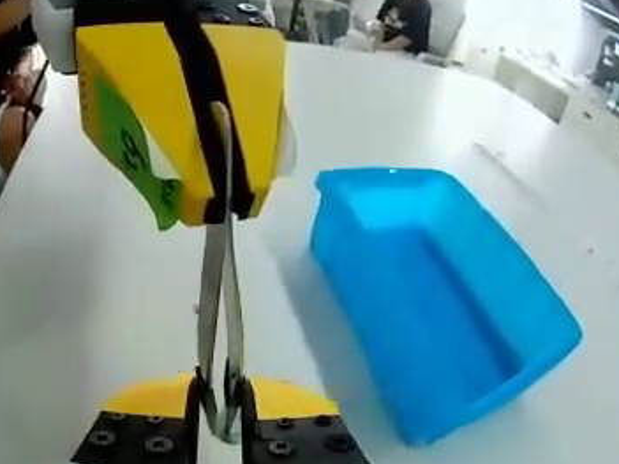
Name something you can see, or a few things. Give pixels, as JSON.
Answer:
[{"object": "slim steel tweezers", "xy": [221, 290]}]

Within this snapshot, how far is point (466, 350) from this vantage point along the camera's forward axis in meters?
0.218

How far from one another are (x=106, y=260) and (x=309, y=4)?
7.571ft

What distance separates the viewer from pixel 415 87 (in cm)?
68.0

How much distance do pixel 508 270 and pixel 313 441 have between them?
0.205m

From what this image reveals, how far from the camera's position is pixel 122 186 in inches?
10.19

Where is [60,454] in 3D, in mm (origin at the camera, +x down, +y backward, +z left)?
(100, -113, 99)

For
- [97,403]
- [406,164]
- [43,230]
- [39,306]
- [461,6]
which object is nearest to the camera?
[97,403]

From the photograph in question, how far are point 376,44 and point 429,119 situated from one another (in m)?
1.929

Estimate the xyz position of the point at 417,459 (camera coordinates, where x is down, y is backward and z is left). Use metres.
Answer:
(0.113, -0.159, -0.061)

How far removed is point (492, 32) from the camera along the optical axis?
148.45 inches

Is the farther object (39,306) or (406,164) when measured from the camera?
(406,164)

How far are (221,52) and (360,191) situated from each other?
0.583 ft

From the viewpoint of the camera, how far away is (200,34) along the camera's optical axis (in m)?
0.087

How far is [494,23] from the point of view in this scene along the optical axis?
3.718m

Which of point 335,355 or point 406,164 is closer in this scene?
point 335,355

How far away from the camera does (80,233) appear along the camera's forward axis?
0.212m

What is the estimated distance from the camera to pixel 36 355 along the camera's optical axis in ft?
0.467
